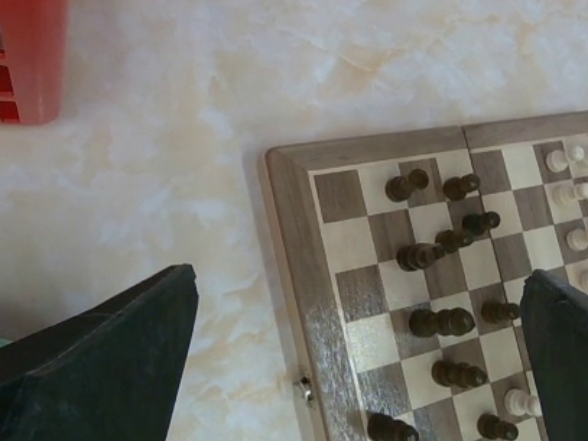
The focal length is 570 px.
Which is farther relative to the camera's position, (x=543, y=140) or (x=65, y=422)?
(x=543, y=140)

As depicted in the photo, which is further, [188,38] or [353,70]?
[353,70]

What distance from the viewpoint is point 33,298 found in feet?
1.044

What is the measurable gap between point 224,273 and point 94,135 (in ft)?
0.366

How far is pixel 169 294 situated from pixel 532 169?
339 mm

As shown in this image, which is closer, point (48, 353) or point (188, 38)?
point (48, 353)

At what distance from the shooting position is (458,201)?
1.235 ft

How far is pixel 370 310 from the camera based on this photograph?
1.134 feet

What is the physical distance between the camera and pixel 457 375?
332mm

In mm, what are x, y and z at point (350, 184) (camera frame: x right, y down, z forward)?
(36, -23, 356)

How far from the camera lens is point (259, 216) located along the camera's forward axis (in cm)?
36.2

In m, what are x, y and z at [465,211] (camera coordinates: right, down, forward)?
(0.118, -0.006, 0.377)

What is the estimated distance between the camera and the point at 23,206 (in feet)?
1.067

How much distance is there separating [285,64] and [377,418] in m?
0.237

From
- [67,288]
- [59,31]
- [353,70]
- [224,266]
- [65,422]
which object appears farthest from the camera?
[353,70]

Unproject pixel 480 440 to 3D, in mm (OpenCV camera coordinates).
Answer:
(119, 140, 350)

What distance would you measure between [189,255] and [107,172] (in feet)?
0.221

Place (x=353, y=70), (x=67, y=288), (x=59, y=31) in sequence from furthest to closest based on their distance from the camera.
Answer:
(x=353, y=70), (x=67, y=288), (x=59, y=31)

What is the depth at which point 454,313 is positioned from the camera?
0.310m

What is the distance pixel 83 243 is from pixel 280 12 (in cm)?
20.1

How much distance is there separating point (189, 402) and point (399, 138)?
20.9 cm

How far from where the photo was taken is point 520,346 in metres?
0.371

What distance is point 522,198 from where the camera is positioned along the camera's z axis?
1.288ft
